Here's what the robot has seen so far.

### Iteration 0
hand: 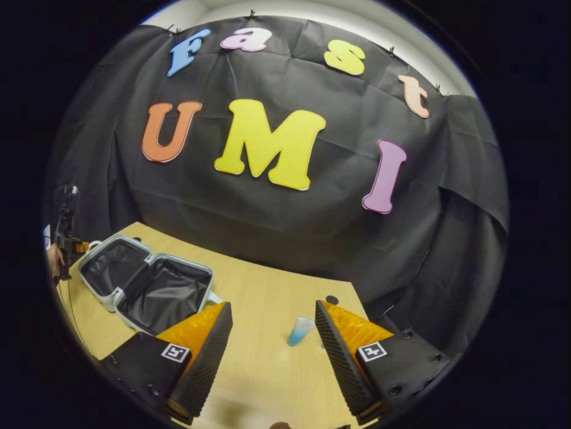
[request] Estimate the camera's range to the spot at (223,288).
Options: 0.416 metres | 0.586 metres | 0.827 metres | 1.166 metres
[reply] 0.586 metres
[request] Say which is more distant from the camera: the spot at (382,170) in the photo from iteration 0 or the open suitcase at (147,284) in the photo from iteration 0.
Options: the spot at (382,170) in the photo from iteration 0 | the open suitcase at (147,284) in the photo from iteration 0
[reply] the spot at (382,170) in the photo from iteration 0
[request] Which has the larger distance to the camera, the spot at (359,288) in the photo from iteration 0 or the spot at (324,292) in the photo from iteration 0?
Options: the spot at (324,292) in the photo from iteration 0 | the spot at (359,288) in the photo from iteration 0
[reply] the spot at (359,288) in the photo from iteration 0

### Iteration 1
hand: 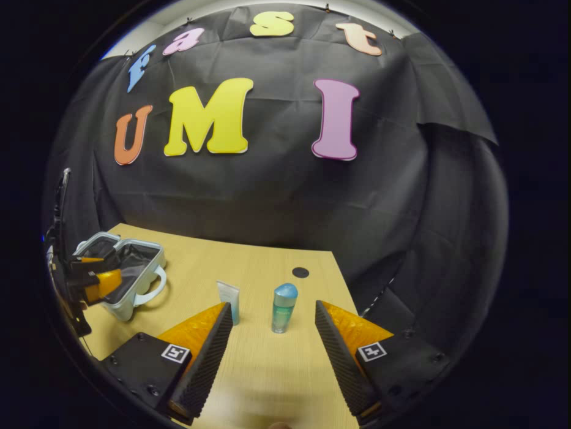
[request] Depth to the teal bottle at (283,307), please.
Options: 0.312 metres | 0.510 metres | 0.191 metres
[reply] 0.312 metres
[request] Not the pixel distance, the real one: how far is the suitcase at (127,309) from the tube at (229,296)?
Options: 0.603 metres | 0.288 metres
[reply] 0.288 metres
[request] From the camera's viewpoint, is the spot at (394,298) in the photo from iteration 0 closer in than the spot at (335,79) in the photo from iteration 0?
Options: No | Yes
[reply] No
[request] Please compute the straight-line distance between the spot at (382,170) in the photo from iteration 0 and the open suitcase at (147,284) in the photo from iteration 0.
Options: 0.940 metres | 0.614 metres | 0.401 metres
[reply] 0.940 metres

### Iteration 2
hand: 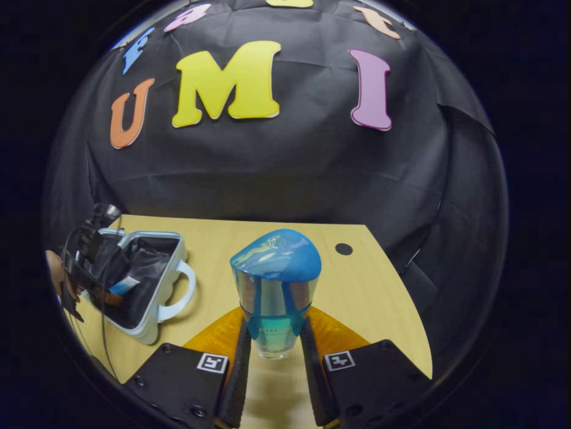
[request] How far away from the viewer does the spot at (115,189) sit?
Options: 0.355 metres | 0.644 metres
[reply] 0.644 metres
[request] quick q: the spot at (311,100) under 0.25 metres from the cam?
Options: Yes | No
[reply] No
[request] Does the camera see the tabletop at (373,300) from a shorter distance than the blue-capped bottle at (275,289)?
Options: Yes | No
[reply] No

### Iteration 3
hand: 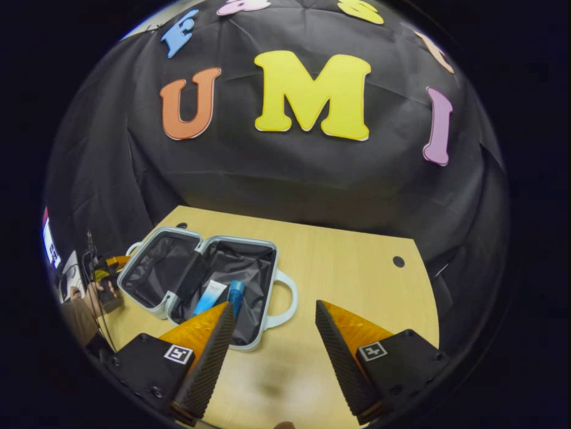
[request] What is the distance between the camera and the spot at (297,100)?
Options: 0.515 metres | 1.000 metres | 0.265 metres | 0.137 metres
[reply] 0.515 metres
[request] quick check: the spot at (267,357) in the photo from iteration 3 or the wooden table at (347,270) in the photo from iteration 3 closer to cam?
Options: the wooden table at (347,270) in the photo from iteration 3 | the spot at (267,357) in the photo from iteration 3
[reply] the spot at (267,357) in the photo from iteration 3
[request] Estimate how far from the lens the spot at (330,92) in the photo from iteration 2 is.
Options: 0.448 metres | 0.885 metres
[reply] 0.448 metres
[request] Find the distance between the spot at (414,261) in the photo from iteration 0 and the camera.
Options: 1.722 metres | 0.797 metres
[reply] 0.797 metres
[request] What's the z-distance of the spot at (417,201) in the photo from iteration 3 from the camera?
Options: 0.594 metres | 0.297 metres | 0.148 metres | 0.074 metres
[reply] 0.594 metres
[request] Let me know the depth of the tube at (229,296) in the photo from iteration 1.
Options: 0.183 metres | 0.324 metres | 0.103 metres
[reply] 0.324 metres
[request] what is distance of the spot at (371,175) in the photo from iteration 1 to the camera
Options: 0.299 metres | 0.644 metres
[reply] 0.644 metres
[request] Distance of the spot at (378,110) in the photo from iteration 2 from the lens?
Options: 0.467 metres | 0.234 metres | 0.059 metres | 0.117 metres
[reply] 0.467 metres
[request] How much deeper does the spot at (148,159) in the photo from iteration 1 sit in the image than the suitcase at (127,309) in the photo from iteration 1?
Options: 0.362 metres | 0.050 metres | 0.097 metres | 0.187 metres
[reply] 0.362 metres
